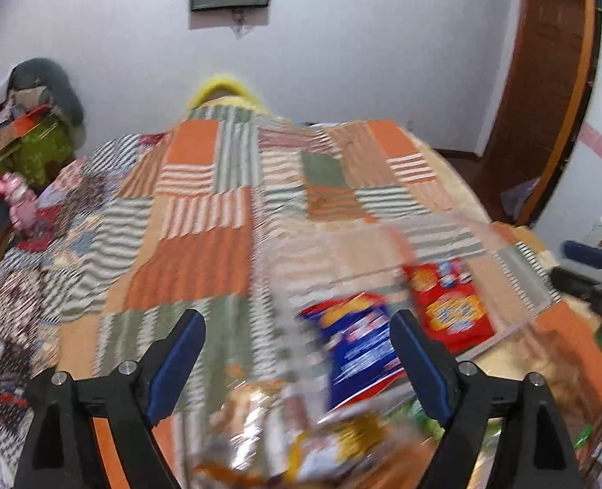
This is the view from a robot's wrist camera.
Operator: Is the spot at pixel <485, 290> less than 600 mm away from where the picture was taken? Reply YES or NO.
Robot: YES.
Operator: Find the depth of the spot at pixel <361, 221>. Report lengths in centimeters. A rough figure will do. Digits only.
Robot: 45
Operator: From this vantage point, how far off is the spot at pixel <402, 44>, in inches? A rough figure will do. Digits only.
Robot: 49
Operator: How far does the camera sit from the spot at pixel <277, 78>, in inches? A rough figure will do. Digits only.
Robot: 51
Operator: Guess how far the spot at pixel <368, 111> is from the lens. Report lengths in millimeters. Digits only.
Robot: 1563
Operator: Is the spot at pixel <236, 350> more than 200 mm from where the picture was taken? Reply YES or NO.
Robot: YES.
